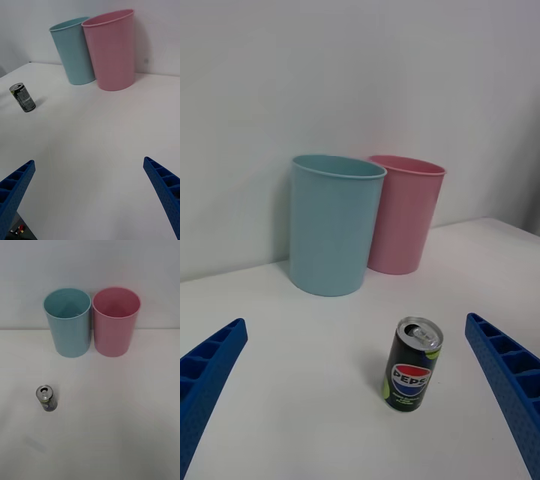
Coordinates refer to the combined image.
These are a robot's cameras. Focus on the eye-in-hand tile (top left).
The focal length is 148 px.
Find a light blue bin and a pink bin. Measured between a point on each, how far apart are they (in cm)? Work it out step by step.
Light blue bin: at (73, 50), depth ≈ 54.6 cm
Pink bin: at (111, 49), depth ≈ 44.4 cm
Offset in the image plane ≈ 13.3 cm
Depth offset = 54.6 - 44.4 = 10.2 cm
Distance = √(offset in the image plane² + depth offset²) = √(13.3² + 10.2²) = 16.8 cm
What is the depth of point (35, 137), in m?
0.456
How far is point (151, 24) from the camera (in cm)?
45.8
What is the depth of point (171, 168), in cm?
28.9
